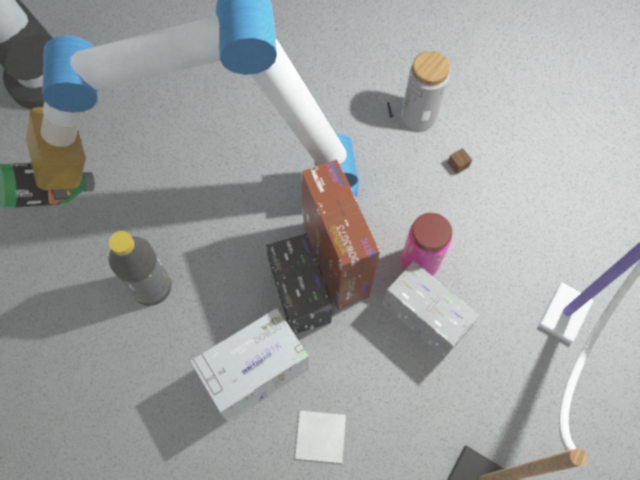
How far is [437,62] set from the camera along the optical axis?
3.503 ft

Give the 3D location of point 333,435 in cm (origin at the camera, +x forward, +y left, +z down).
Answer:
(98.8, -2.0, 28.4)

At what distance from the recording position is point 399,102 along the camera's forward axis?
121.4 cm

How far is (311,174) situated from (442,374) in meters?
0.365

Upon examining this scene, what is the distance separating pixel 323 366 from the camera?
102.9 cm

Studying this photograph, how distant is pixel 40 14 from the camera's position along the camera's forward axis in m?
1.285

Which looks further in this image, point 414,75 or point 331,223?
point 414,75

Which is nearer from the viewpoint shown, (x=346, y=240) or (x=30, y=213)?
(x=346, y=240)

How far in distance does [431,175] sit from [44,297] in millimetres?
661

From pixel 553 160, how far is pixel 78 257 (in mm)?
812

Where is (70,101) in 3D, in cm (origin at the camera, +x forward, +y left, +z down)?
(83.6, 30.7, -17.0)

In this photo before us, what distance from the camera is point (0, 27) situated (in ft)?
3.392

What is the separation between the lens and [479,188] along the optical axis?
45.20 inches

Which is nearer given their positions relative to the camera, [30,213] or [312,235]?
[312,235]

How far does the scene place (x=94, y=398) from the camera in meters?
1.009

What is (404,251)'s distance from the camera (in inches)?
41.07

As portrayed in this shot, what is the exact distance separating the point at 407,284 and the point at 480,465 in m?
0.275
